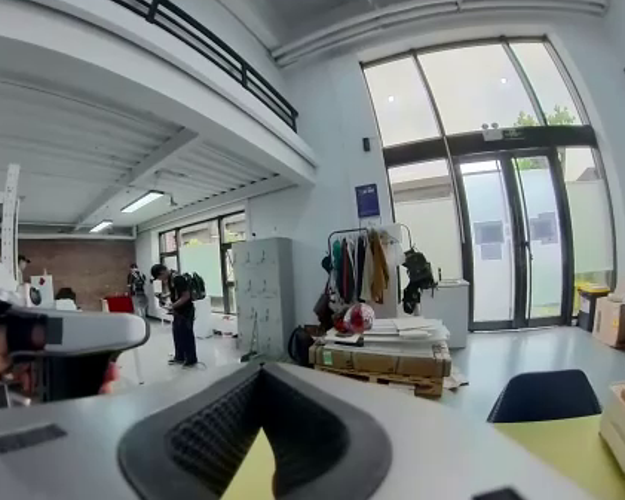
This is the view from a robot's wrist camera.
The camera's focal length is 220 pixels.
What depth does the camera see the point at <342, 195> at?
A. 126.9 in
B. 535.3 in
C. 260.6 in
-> A.
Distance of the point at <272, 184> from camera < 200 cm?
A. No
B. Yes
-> A.
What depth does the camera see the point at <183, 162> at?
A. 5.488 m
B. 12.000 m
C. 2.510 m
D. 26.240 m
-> C.
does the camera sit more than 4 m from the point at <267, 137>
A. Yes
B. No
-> B.
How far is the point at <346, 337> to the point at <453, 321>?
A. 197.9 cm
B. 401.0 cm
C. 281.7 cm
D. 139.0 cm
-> D.
